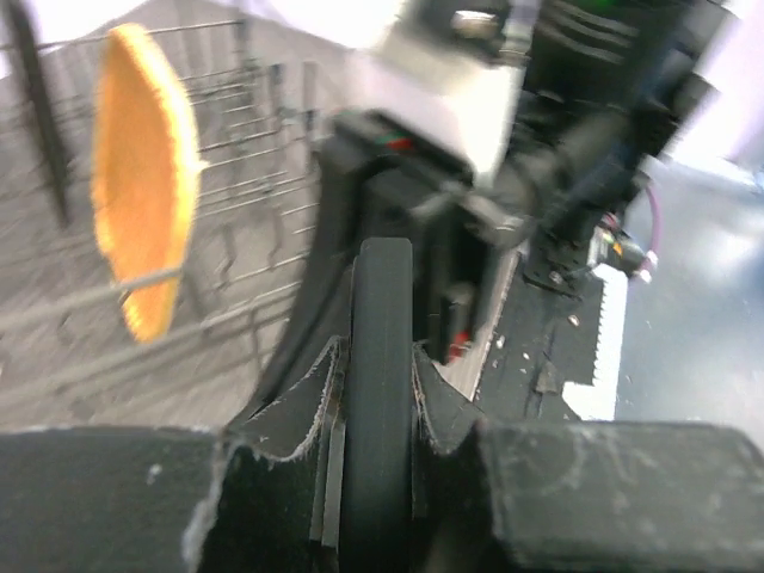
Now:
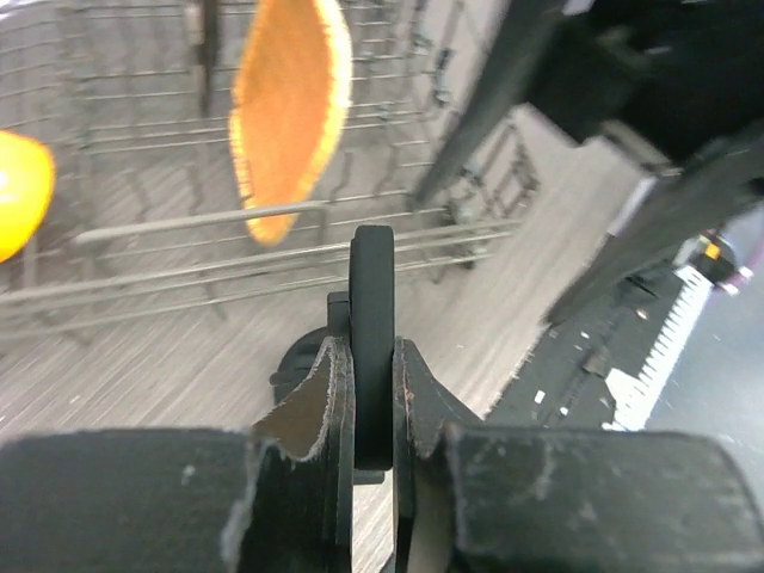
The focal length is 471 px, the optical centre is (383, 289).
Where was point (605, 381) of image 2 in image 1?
[562, 397]
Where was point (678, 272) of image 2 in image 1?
[595, 272]
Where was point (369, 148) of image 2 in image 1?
[258, 225]
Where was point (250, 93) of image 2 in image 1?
[110, 193]
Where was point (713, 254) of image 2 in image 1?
[620, 251]
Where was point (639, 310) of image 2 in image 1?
[571, 317]
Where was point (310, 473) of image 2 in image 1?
on the gripper
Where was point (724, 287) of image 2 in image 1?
[639, 274]
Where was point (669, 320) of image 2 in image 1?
[601, 318]
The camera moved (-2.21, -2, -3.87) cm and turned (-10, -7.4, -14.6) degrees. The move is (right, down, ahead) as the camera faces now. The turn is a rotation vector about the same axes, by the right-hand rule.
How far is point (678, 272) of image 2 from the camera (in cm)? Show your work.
Same point in image 1: (595, 272)
Lens distortion: small
Corrected for the turn = (595, 272) rotated by (10, 7.4, 14.6) degrees = (684, 252)
Parallax in y = 252 - 272 = -20 px
Pixels from centre = 252 - 289 = -37 px
Depth = (focal length · move down - pixels from centre · move ahead) / parallax = (471 · (-2) - (-37) · (-3.87)) / (-20) = (-942 - 143.19) / (-20) = -1085.19 / (-20) = 54.3 cm
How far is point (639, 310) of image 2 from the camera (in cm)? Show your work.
Same point in image 1: (571, 317)
Lens distortion: small
Corrected for the turn = (571, 317) rotated by (10, 7.4, 14.6) degrees = (641, 292)
Parallax in y = 292 - 310 = -18 px
Pixels from centre = 292 - 289 = 3 px
Depth = (focal length · move down - pixels from centre · move ahead) / parallax = (471 · (-2) - 3 · (-3.87)) / (-18) = (-942 - (-11.61)) / (-18) = -930.39 / (-18) = 51.7 cm
